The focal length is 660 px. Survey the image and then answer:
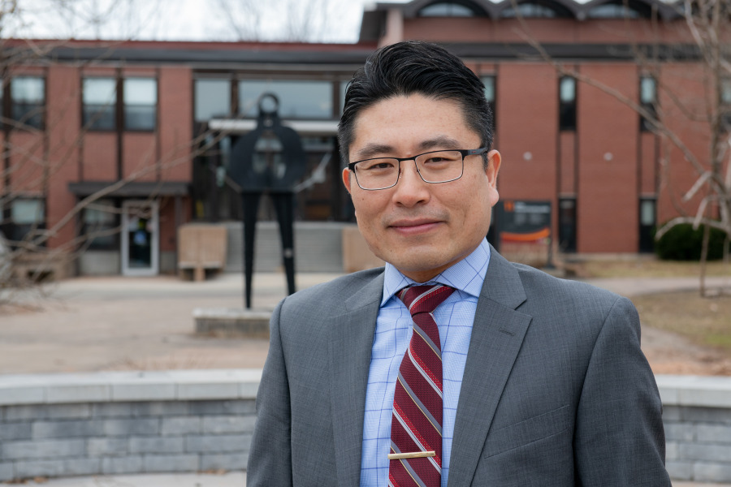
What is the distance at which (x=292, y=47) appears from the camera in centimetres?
2483

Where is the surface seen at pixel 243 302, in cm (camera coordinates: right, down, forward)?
(-242, 117, 1312)

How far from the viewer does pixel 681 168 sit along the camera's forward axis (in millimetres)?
23656

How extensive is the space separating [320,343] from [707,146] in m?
23.8

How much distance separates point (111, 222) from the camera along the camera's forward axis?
2344 centimetres

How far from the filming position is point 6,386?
14.9ft

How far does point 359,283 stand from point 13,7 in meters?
5.10

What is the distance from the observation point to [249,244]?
384 inches

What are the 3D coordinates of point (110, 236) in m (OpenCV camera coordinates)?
(-8.85, -0.24, 23.02)

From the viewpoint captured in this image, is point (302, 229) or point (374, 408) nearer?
point (374, 408)

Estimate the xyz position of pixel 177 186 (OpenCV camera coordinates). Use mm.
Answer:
(-6312, -1922, 22219)

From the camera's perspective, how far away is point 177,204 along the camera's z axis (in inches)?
879

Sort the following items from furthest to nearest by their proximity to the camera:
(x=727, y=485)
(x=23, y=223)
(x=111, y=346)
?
(x=23, y=223) > (x=111, y=346) > (x=727, y=485)

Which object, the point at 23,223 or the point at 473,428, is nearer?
the point at 473,428

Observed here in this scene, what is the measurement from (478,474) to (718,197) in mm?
9622

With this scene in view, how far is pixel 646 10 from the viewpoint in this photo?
23.2 m

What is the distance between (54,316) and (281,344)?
35.0 ft

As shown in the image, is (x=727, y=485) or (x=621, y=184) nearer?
(x=727, y=485)

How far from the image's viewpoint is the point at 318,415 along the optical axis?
170 centimetres

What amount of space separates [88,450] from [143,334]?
4.61 m

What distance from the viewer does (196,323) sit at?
359 inches

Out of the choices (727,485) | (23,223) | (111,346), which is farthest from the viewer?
(23,223)

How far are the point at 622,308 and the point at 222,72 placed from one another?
23.6 meters
